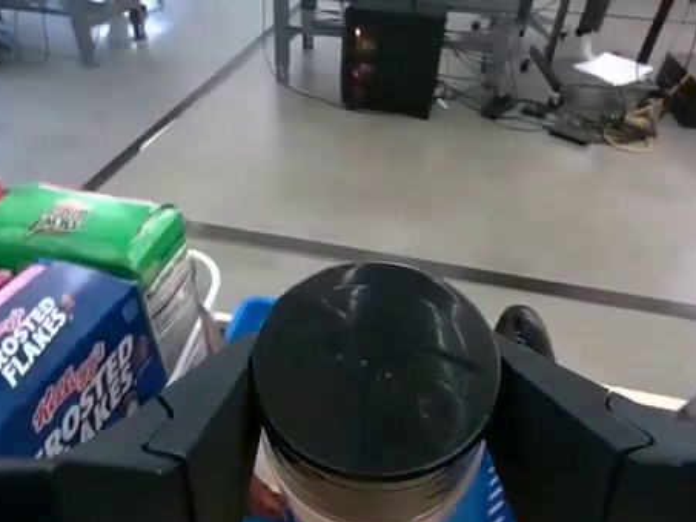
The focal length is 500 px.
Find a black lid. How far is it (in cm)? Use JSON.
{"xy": [375, 360], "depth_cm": 8.6}
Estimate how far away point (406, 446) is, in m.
0.078
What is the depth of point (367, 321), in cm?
9.1
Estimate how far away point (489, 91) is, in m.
2.654
